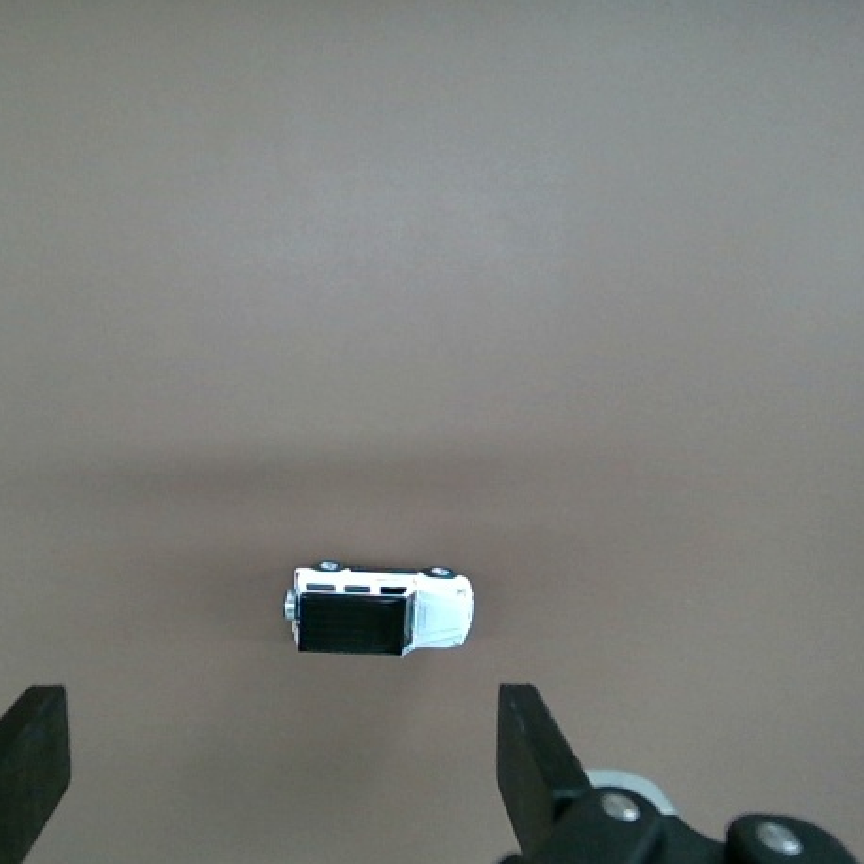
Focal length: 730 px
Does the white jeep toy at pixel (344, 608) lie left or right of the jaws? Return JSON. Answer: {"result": "right"}
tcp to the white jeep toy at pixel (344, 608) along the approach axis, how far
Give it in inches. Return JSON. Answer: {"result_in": 12.6}
